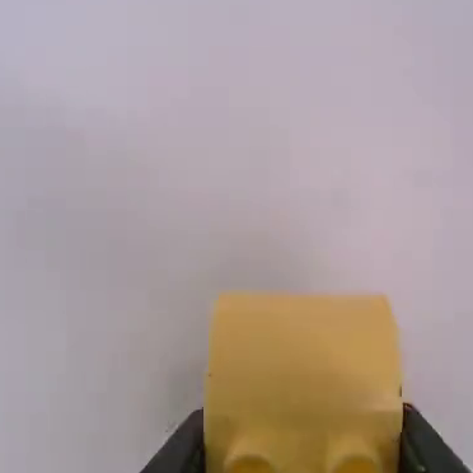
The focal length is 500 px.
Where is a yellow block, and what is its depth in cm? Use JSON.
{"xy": [305, 402], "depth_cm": 7.9}
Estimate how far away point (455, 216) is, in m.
0.18
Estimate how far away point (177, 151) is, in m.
0.17
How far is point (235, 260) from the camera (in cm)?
17.7
